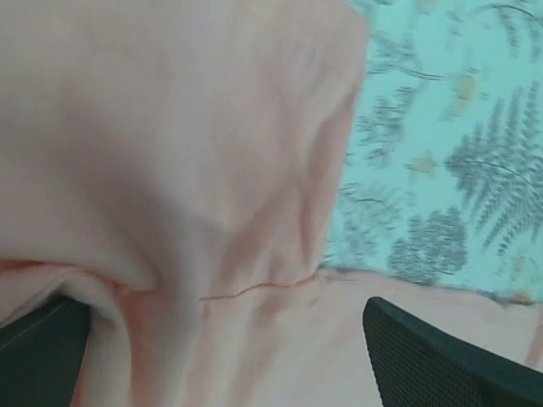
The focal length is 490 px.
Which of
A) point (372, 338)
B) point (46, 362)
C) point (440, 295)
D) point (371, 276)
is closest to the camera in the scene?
point (46, 362)

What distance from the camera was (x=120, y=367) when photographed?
0.505 ft

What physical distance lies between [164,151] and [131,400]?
8.7 cm

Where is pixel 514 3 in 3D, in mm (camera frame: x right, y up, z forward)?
(120, 98, 261)

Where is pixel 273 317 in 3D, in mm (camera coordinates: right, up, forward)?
(1, -48, 202)

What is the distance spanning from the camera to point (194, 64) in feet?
0.499

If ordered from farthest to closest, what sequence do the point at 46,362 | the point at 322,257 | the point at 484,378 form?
the point at 322,257
the point at 46,362
the point at 484,378

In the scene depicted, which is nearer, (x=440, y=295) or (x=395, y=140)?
(x=395, y=140)

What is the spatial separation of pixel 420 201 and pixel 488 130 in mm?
62

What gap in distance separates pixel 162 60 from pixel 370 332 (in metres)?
0.100

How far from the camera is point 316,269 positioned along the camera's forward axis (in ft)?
0.692

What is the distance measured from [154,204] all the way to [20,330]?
0.058 metres

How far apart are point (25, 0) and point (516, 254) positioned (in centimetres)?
32.3

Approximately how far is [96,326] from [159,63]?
83mm

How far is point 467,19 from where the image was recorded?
0.785ft

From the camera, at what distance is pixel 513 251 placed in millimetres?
335

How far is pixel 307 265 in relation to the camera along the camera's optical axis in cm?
20.6

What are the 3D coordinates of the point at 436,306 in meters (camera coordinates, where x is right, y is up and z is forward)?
(0.095, -0.060, 0.287)

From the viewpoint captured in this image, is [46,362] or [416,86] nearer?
[46,362]

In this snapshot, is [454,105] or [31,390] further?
[454,105]

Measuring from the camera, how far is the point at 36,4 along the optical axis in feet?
0.397

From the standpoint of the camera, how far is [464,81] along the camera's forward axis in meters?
0.250

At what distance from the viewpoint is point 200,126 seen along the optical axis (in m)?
0.157
